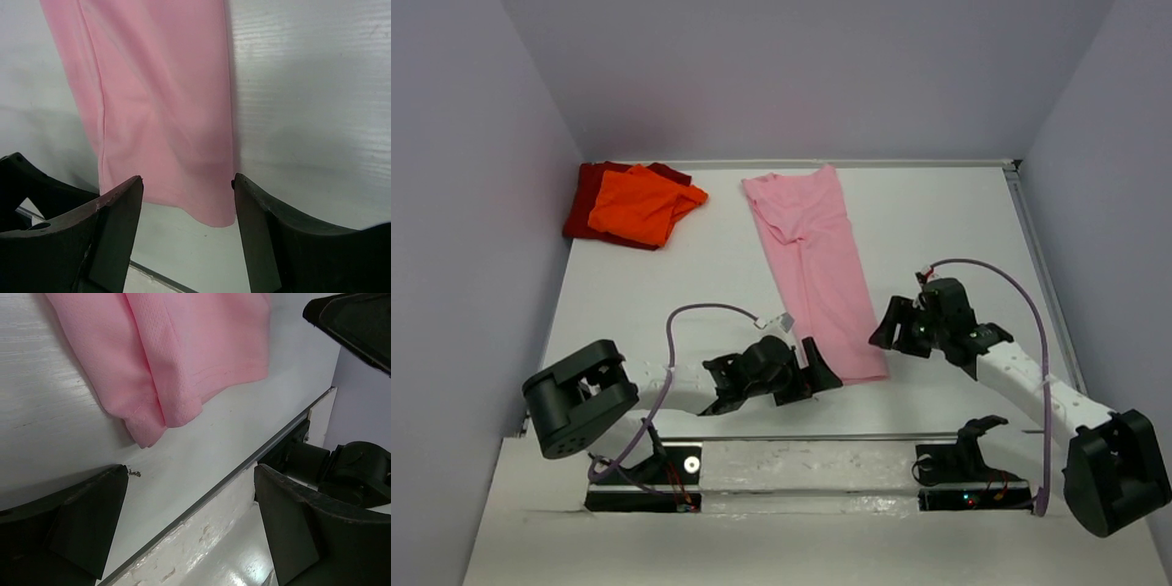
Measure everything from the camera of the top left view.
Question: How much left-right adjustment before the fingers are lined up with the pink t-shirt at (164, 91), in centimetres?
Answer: 2.0 cm left

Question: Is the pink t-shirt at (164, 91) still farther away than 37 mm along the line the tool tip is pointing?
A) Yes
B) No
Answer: A

